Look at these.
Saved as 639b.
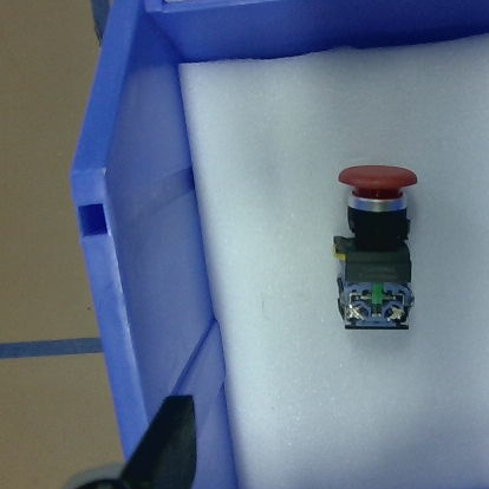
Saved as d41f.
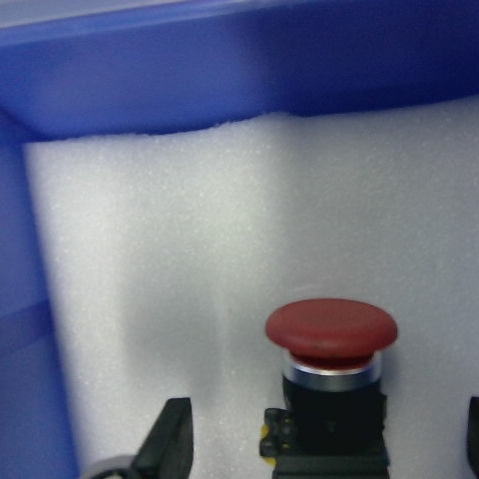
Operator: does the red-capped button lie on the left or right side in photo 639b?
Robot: Right.
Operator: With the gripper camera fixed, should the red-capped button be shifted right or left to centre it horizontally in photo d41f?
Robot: Left.
